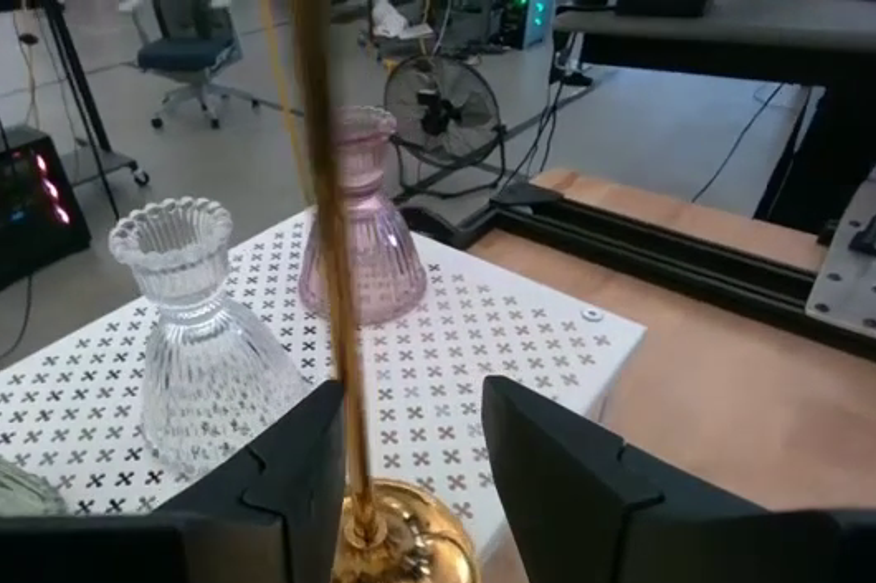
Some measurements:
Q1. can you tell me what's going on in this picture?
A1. a black gripper is near a shiny gold stand, with ribbed vases on a white perforated surface and a fan and office chair in the background.

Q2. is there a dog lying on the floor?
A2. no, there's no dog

Q3. How far are the pincers' tips from the pink vase at pixel (366, 232), in millimeters?
A3. 156

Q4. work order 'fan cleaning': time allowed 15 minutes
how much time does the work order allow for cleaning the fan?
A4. 15 minutes

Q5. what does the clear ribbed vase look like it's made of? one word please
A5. glass

